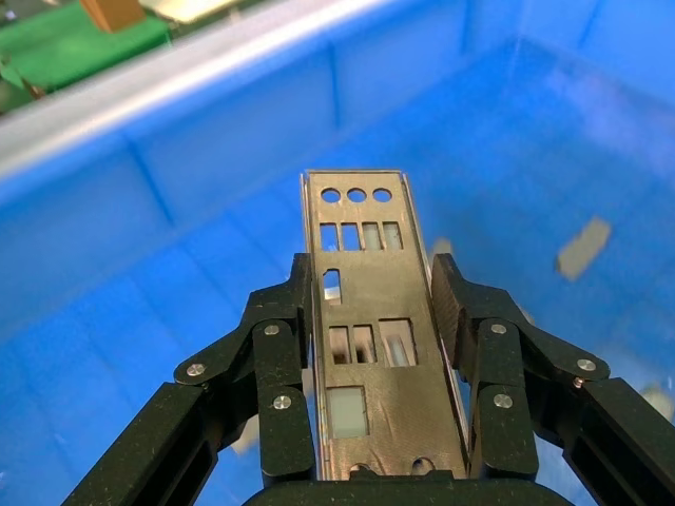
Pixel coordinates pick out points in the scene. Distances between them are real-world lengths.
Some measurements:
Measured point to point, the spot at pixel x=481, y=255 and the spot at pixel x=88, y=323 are 10.6 in apart.
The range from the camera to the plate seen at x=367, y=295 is 6.7 in.
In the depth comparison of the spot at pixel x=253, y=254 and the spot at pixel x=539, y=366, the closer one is the spot at pixel x=539, y=366.
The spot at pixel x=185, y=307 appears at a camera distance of 11.9 in.
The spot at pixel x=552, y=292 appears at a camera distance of 11.8 in.
